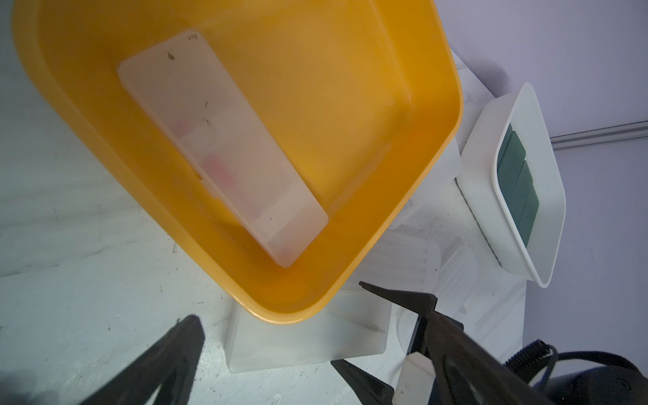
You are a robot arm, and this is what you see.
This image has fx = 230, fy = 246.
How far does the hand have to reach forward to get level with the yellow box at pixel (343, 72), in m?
0.263 meters
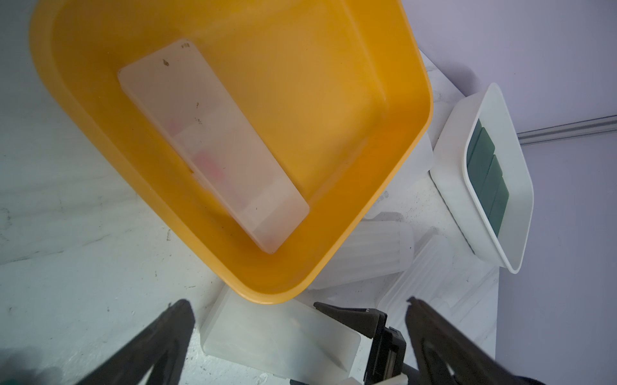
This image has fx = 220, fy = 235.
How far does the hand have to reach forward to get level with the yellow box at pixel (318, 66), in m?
0.273 meters
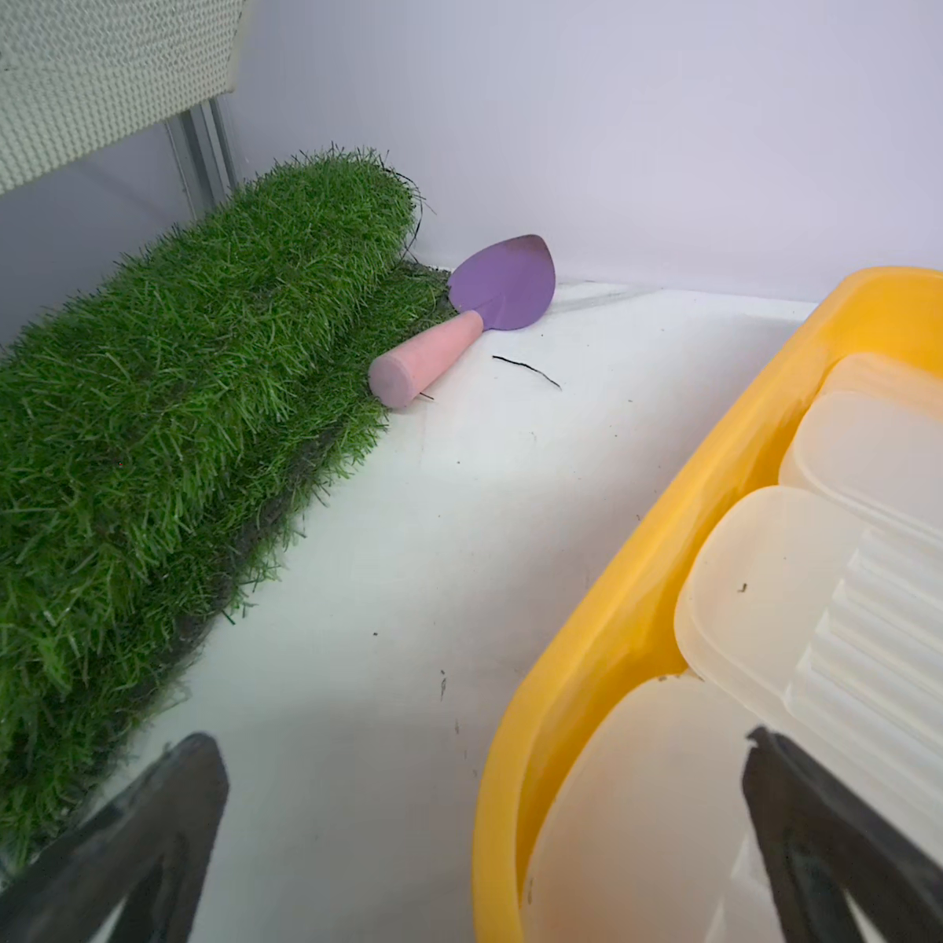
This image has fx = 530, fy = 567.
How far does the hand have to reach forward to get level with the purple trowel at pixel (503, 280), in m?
0.326 meters
